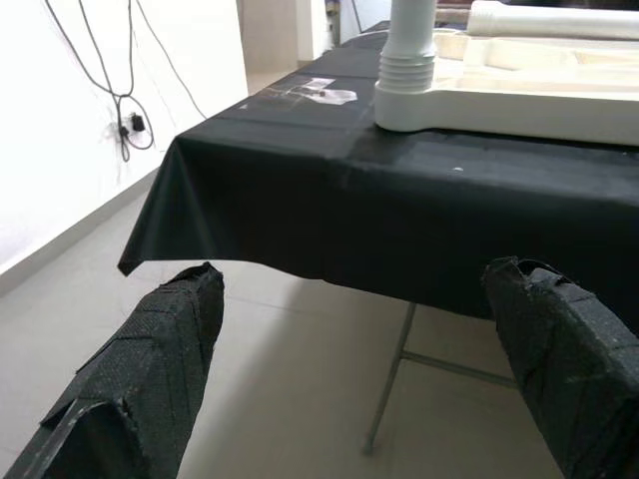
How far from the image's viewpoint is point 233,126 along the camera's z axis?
0.36m

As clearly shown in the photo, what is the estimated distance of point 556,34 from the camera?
49.7 cm

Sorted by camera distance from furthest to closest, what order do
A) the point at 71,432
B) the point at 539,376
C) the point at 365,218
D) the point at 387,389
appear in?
the point at 387,389 > the point at 365,218 > the point at 539,376 > the point at 71,432

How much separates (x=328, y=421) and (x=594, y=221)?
2.387ft

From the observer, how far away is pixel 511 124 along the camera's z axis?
301 mm

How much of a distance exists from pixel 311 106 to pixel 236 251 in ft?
0.55

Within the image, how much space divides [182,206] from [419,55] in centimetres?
21.8

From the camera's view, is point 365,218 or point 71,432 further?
point 365,218

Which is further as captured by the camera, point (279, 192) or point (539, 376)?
point (279, 192)

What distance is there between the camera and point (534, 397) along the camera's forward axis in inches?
3.17

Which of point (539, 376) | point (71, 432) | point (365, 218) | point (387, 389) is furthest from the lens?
point (387, 389)

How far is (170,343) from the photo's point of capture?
7.2 centimetres

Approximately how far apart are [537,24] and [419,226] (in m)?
0.41

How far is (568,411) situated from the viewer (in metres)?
0.07

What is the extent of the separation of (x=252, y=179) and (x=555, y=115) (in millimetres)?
224

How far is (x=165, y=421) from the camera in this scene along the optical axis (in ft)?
0.23

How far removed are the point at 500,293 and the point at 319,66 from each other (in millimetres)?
512

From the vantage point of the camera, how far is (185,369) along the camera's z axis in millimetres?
78

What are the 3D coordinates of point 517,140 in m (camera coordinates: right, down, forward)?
(0.148, -0.072, 0.302)

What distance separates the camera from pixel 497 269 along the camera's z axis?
9.7cm

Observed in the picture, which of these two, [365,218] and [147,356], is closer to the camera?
[147,356]

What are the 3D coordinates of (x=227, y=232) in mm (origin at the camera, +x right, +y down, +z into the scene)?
(-75, -3, 328)

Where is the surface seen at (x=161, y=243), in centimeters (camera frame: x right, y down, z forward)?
(-12.8, 0.6, 32.7)
